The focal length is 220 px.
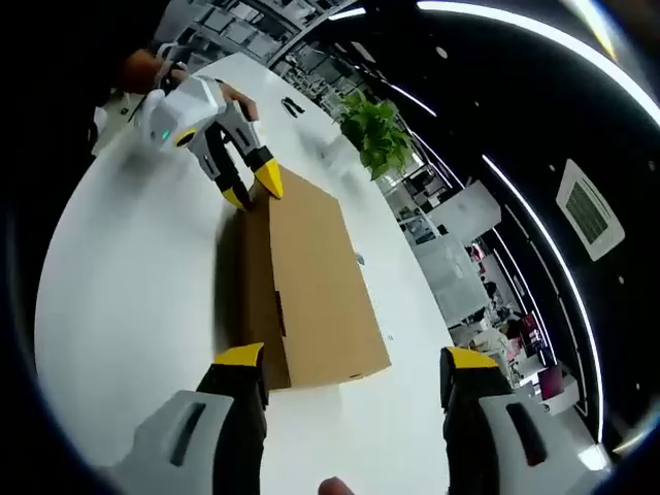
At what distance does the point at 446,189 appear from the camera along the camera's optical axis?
484.8cm

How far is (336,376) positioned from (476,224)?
5.53 metres

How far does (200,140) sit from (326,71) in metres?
5.93

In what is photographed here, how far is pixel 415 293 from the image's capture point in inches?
29.11

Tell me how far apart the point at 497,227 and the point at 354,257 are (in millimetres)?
5860

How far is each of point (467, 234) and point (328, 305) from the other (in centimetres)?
539.9

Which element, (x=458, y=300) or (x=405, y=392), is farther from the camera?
(x=458, y=300)

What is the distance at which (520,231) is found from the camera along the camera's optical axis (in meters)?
4.01

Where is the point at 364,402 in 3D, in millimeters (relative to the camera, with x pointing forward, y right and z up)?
(281, 27, -240)

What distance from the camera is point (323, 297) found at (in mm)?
216

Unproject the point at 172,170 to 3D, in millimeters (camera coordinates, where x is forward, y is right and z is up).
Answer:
(229, -262, 121)

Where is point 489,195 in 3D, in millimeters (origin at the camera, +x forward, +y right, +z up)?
(4418, 3531, 1391)

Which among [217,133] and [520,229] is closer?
[217,133]

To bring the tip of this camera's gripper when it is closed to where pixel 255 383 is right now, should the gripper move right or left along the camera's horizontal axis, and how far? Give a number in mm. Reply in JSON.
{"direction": "left", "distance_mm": 48}

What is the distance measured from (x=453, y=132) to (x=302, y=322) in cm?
515.5

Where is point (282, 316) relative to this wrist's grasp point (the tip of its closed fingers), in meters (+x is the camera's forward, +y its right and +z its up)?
(0.035, -0.064, 0.003)

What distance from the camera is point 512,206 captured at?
12.626 feet

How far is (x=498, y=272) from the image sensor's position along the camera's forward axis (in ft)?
15.94

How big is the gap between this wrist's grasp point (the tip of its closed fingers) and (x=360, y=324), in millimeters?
115

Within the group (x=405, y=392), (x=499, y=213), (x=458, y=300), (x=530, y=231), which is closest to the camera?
(x=405, y=392)

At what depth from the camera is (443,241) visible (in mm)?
1073

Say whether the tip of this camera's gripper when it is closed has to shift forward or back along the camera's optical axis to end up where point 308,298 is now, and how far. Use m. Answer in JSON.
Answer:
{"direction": "forward", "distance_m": 0.072}

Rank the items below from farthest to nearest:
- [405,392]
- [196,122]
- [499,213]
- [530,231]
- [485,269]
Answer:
[485,269] → [499,213] → [530,231] → [405,392] → [196,122]

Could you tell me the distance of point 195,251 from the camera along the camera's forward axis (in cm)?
21.6

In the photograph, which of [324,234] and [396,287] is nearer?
[324,234]

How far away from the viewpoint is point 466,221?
468.7 centimetres

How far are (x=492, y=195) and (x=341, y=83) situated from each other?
479.3 cm
